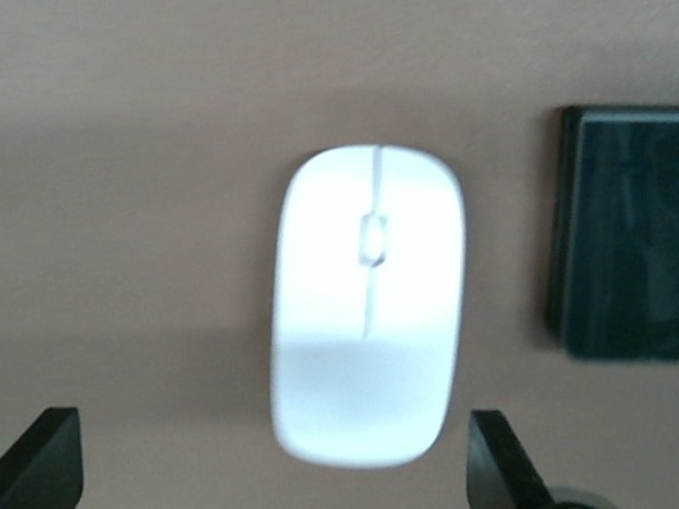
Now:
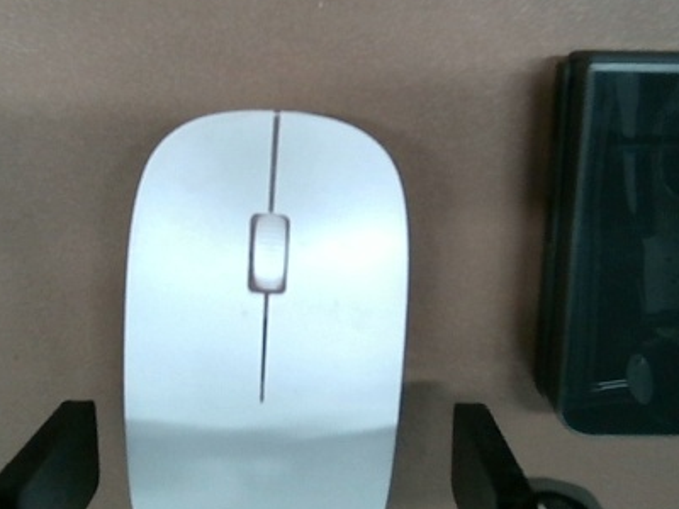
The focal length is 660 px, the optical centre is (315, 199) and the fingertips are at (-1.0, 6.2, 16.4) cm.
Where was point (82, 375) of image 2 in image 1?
[230, 318]
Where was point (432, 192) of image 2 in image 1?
[476, 197]
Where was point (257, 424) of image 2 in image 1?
[361, 350]
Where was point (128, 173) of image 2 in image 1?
[272, 185]
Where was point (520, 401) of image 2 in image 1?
[535, 343]
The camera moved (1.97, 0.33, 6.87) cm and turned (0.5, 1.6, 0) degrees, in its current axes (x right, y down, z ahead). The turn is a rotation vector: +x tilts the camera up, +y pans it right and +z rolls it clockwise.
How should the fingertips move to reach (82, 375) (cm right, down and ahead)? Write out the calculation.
Same point in image 1: (230, 318)
Lens distortion: small
Without the rotation = (230, 318) rotated by (-0.5, -1.6, 0) degrees = (211, 324)
Shift in x = 211 - 82 = 129 px
Pixels from centre = 211 - 315 = -104 px
Depth = (focal length × move right - pixels from centre × move ahead) / shift = (660 × 1.97 - (-104) × 6.87) / 129 = (1300.2 - (-714.48)) / 129 = 2014.68 / 129 = 15.6 cm
Right of the camera = (x - centre x) × depth / focal length = (82 - 315) × 15.6 / 660 = -5.5 cm
Down from the camera = (y - centre y) × depth / focal length = (375 - 199) × 15.6 / 660 = 4.2 cm
Offset = (right, down, depth) - fingertips = (-5.5, 4.2, 15.6) - (-1.0, 6.2, 16.4) = (-4.5, -2.0, -0.8) cm
Is that point where the fingertips would close? no
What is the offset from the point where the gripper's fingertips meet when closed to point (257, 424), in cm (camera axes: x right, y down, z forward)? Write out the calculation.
Same point in image 1: (361, 350)
Lens distortion: small
Without the rotation = (361, 350) rotated by (-0.5, -1.6, 0) degrees = (343, 356)
Shift in x = 343 - 257 = 86 px
Pixels from centre = 343 - 315 = 28 px
Depth = (focal length × move right - pixels from centre × move ahead) / shift = (660 × 1.97 - 28 × 6.87) / 86 = (1300.2 - 192.36) / 86 = 1107.84 / 86 = 12.9 cm
Right of the camera = (x - centre x) × depth / focal length = (257 - 315) × 12.9 / 660 = -1.1 cm
Down from the camera = (y - centre y) × depth / focal length = (424 - 199) × 12.9 / 660 = 4.4 cm
Offset = (right, down, depth) - fingertips = (-1.1, 4.4, 12.9) - (-1.0, 6.2, 16.4) = (-0.1, -1.8, -3.5) cm
Is that point where the fingertips would close? no
